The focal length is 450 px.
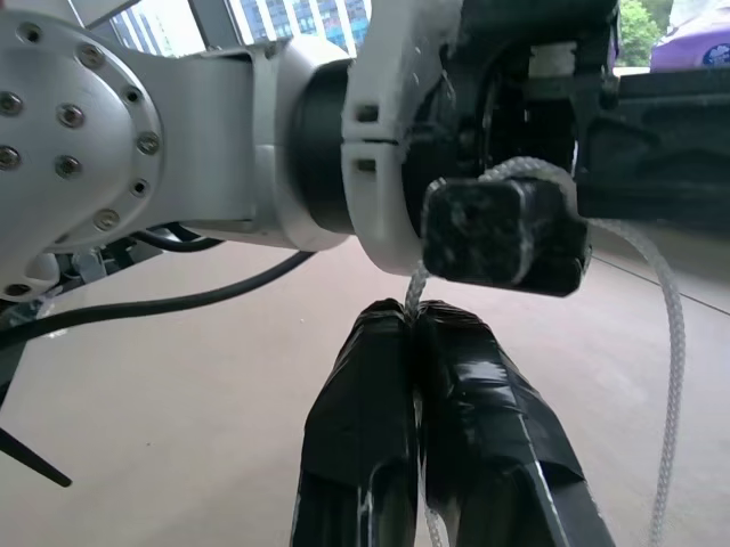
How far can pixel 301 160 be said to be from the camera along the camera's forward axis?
10.9 centimetres

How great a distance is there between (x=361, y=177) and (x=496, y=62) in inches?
1.31

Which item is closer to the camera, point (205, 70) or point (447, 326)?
point (447, 326)

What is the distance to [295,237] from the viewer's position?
0.12m

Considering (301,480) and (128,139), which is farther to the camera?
(128,139)

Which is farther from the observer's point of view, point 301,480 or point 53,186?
point 53,186

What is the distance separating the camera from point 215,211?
110 millimetres

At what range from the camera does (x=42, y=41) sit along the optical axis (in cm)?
9.6

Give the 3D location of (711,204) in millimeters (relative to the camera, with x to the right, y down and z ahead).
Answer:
(51, -10, 62)

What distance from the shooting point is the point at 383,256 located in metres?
0.10

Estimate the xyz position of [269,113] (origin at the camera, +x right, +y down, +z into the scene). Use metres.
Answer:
(-0.019, -0.037, 0.104)

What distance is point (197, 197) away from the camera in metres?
0.11

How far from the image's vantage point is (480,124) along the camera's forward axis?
0.08 meters

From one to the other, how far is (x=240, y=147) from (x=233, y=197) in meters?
0.01

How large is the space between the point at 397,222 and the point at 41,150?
76 mm

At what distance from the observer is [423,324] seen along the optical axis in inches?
3.10

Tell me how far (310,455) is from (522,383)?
3.2 cm

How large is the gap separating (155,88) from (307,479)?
96mm

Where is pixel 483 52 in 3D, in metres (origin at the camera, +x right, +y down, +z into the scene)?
(0.022, -0.038, 0.075)

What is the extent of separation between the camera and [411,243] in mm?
95
